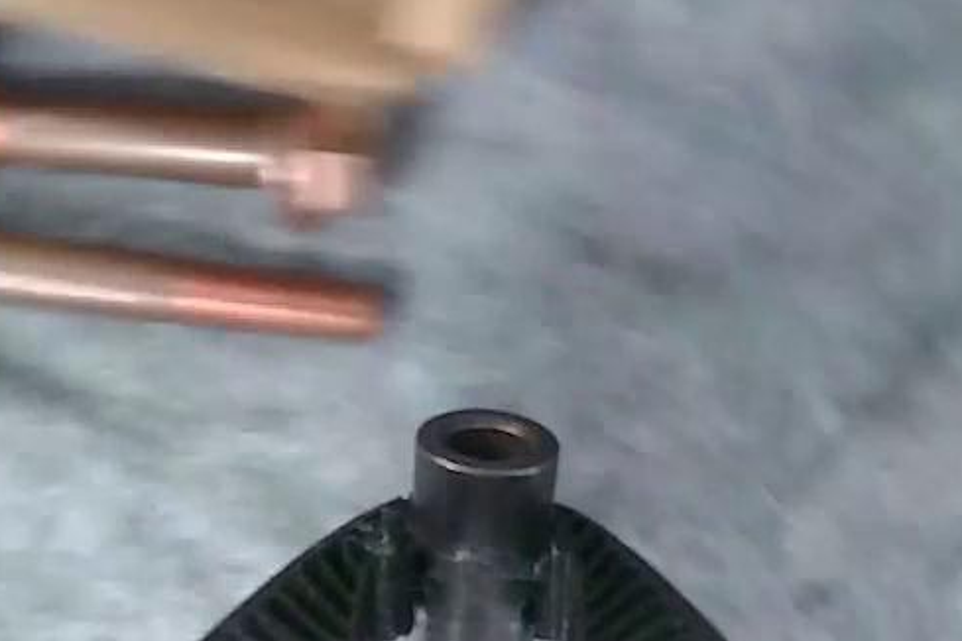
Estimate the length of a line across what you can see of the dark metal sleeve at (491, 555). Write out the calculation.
Physical span ≈ 1.5 cm
Edges: (418, 549), (539, 560)
Span in the image = √((539 − 418)² + (560 − 549)²) = 121 px
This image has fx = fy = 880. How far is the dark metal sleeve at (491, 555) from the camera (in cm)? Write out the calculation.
Distance = focal length × physical span / span in the image = 880 × 1.5 / 121 = 10.9 cm
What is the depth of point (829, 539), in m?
0.140
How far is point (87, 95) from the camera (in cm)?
11.6
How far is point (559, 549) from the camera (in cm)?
11.3
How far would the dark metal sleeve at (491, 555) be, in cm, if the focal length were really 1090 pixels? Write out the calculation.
Distance = focal length × physical span / span in the image = 1090 × 1.5 / 121 = 13.5 cm
